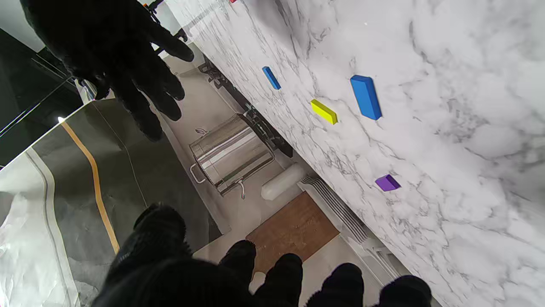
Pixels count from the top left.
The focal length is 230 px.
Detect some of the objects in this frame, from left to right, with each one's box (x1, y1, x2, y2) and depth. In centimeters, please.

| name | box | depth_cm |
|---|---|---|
| stainless steel pot | [189, 114, 274, 199] | 86.4 |
| brown wooden board | [246, 192, 339, 273] | 70.8 |
| white cylindrical roll | [261, 163, 306, 200] | 77.1 |
| blue block | [262, 67, 281, 90] | 41.4 |
| yellow block | [311, 99, 338, 125] | 31.8 |
| blue block | [350, 75, 382, 120] | 20.2 |
| purple block | [376, 174, 401, 191] | 30.3 |

